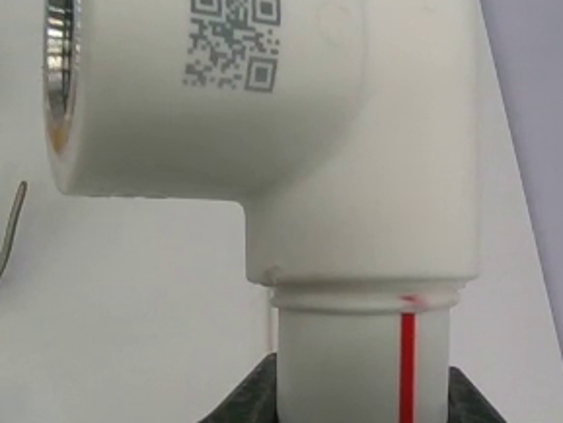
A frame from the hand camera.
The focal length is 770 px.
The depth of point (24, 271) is 45.7 centimeters.
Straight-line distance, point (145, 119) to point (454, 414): 5.9 centimeters.
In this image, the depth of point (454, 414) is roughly 10.7 centimeters.
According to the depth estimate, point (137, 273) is 48.9 centimeters from the camera.
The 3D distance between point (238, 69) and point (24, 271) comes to 39.9 centimeters.
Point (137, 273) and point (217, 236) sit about 5.9 centimeters from each other.
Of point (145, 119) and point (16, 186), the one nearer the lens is point (145, 119).
